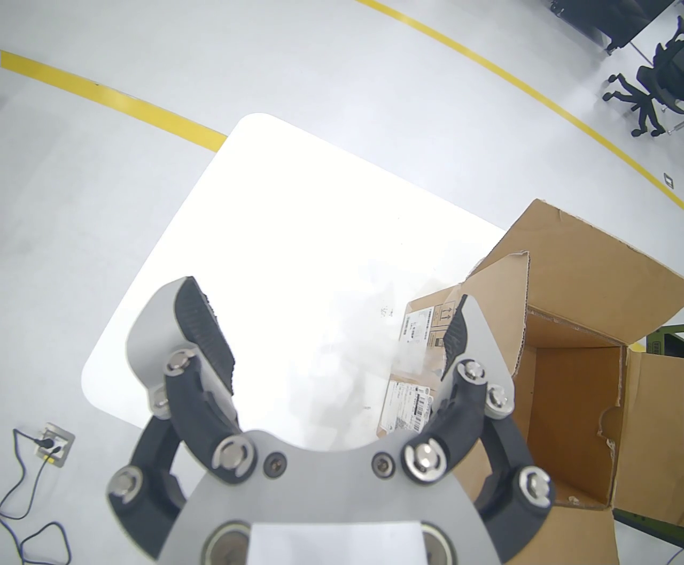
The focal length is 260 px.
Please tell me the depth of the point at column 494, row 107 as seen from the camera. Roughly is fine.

It's about 1.5 m away.

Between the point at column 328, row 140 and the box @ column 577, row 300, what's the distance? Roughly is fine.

Best guess: 1.2 m.

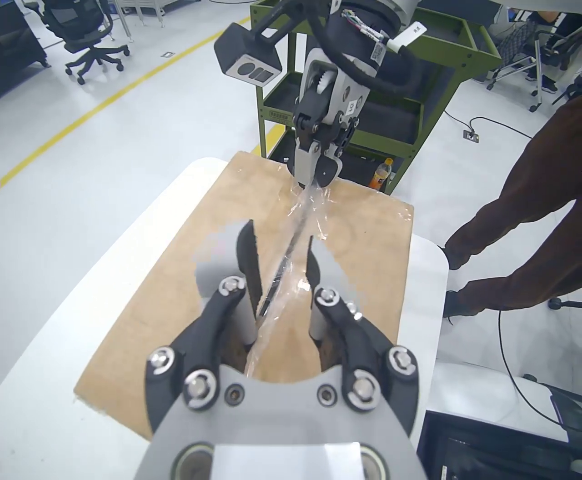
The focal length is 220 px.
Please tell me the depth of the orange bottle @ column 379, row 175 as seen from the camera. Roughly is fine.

It's about 1.0 m away.

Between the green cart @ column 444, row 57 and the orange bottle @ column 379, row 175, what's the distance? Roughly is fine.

Best guess: 0.6 m.

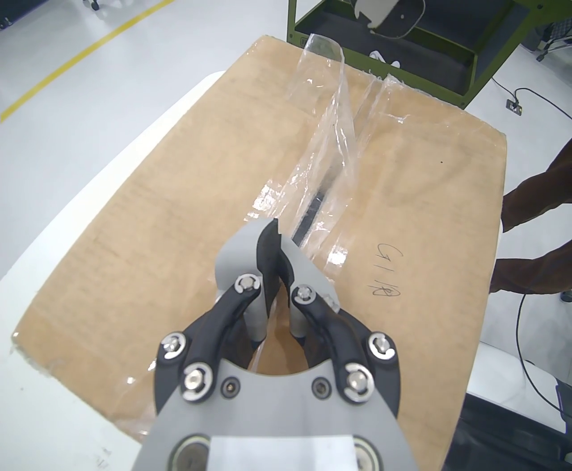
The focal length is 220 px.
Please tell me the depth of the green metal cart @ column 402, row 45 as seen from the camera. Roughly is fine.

It's about 0.8 m away.

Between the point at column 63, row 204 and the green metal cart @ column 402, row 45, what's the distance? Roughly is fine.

Best guess: 1.7 m.

